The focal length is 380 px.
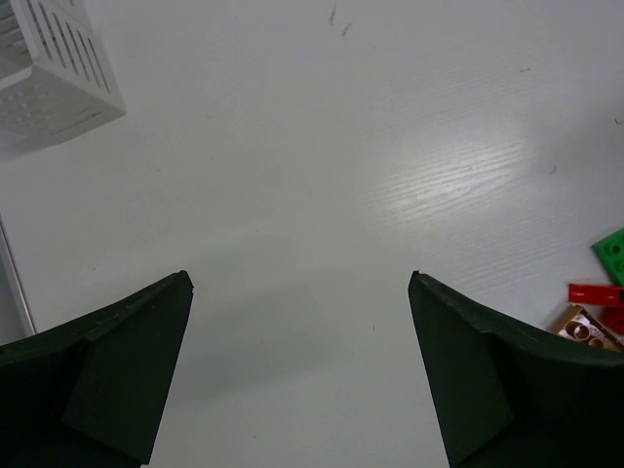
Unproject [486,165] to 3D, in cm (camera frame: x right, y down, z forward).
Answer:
(14.5, -5.9, 32.4)

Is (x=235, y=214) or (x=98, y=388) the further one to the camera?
(x=235, y=214)

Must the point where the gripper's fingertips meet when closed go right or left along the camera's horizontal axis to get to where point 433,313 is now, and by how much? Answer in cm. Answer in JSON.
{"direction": "right", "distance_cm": 4.4}

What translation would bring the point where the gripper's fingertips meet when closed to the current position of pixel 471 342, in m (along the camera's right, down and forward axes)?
(0.045, 0.008, -0.057)

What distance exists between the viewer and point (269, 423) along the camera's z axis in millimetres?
342

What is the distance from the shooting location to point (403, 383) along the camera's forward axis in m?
0.333

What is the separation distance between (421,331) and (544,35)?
12.35 inches

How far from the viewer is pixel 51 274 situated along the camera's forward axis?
0.353 m

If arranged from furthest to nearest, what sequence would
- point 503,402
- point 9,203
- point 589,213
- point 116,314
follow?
1. point 9,203
2. point 589,213
3. point 116,314
4. point 503,402

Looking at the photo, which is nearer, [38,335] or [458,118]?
[38,335]

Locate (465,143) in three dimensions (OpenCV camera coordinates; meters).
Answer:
(0.128, -0.077, 0.325)

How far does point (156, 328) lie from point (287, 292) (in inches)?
8.80

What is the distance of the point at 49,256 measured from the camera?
353mm

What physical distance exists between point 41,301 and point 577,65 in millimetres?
520

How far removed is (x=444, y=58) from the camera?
324 mm

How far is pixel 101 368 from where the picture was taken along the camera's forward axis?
87 millimetres

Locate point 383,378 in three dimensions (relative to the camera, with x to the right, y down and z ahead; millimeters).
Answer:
(60, 127, 334)

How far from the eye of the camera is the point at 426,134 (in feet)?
1.072

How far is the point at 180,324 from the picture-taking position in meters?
0.139

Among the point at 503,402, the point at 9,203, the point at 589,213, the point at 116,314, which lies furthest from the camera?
the point at 9,203

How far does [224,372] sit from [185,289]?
8.90 inches

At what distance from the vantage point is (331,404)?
338mm

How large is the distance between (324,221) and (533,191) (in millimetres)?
180

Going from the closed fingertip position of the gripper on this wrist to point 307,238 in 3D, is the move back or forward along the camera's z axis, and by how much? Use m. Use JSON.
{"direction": "forward", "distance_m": 0.187}

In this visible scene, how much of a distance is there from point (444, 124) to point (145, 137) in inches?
10.41

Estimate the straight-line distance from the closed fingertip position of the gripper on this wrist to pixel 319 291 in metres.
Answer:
0.190

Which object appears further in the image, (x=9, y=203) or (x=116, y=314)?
(x=9, y=203)
